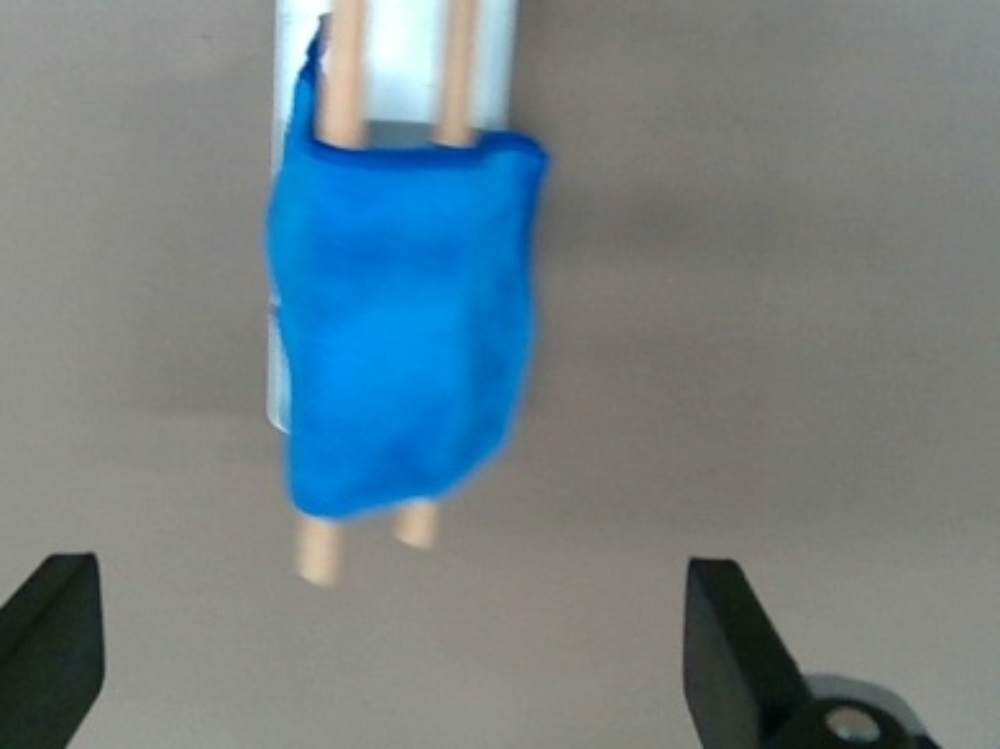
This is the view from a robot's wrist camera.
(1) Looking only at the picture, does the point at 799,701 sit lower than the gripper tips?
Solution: yes
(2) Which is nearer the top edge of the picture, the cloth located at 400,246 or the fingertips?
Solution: the cloth located at 400,246
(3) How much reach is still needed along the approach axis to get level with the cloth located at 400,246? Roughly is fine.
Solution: 21 centimetres
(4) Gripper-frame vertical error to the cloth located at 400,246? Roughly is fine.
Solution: 4 centimetres up
